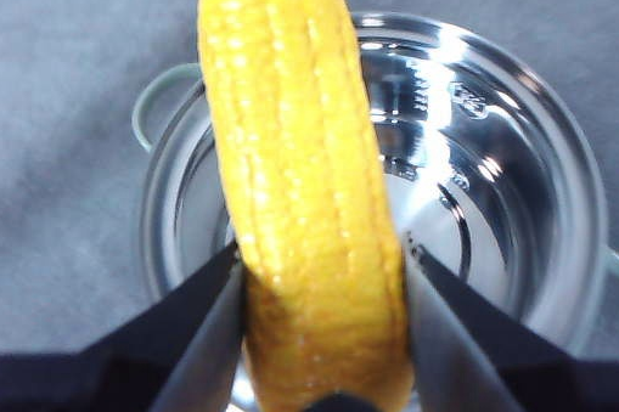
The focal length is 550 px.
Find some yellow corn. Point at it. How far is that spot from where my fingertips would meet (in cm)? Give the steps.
Where the fingertips would meet: pixel (332, 253), depth ≈ 13.4 cm
Yellow corn: pixel (279, 49), depth ≈ 11.4 cm
Forward = object depth - fingertip depth = 11.4 - 13.4 = -2.0 cm
Right of the fingertips ≈ -1.1 cm
Down from the fingertips ≈ -4.7 cm
Distance = sqrt(forward^2 + right^2 + down^2) = sqrt((-2.0)^2 + (-1.1)^2 + (-4.7)^2) = 5.2 cm
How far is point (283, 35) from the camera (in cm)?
11.5
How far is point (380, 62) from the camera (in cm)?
33.7
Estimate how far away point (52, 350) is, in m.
0.390
